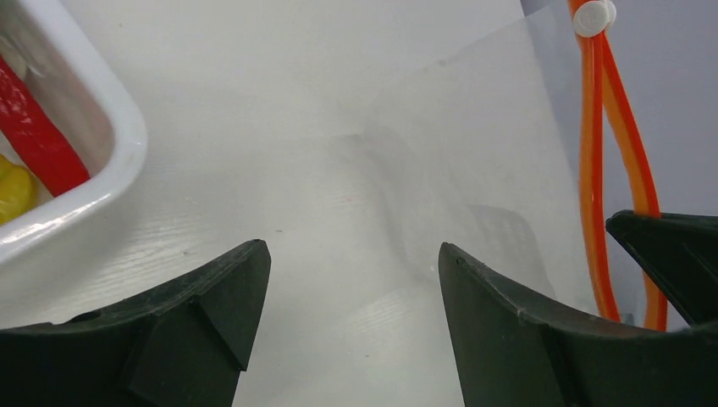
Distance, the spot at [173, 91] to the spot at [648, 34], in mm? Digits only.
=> 712
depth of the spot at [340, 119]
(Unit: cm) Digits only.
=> 45.0
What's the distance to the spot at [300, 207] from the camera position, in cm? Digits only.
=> 40.1
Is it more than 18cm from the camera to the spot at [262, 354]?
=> yep
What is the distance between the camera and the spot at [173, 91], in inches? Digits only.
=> 13.9
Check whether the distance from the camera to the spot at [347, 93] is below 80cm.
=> yep
